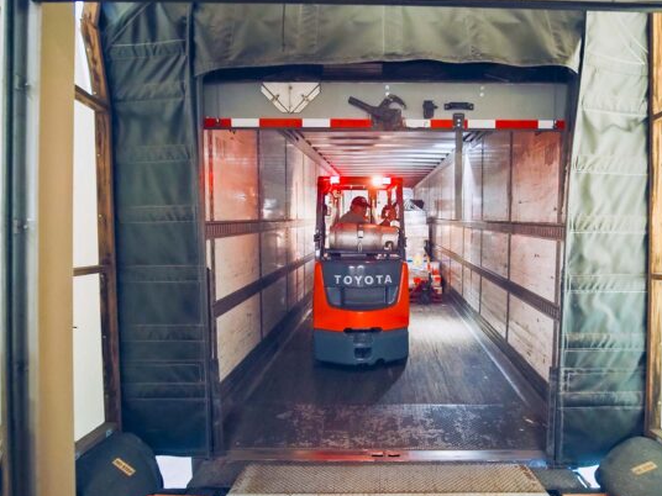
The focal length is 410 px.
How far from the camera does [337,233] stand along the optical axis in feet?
20.5

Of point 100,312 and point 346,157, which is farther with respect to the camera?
point 346,157

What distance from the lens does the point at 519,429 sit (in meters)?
3.91

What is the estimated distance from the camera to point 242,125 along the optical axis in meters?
3.79

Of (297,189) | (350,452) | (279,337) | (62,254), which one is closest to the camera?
(62,254)

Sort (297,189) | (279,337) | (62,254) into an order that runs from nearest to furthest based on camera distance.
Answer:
(62,254)
(279,337)
(297,189)

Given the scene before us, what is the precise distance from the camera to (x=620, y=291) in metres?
3.22

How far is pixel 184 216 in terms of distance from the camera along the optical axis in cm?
358

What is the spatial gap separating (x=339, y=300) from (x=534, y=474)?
10.0 ft

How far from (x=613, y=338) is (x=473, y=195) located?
193 inches

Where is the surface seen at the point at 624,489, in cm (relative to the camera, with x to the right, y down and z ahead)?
(219, 180, 281)

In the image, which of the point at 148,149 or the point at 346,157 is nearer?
the point at 148,149

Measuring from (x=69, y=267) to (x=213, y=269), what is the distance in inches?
82.0

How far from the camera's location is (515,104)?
11.4ft

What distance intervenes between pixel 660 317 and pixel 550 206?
1.49m

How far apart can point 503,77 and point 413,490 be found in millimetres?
3538

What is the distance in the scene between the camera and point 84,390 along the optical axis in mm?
3461

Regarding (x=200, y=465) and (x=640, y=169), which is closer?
(x=640, y=169)

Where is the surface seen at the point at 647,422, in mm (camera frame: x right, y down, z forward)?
(2756, 1521, 3244)

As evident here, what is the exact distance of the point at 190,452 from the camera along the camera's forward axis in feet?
12.5

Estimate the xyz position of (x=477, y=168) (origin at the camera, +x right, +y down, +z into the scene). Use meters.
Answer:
(2.77, -1.50, 7.35)

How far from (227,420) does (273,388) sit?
88 cm

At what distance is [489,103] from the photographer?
3.48m
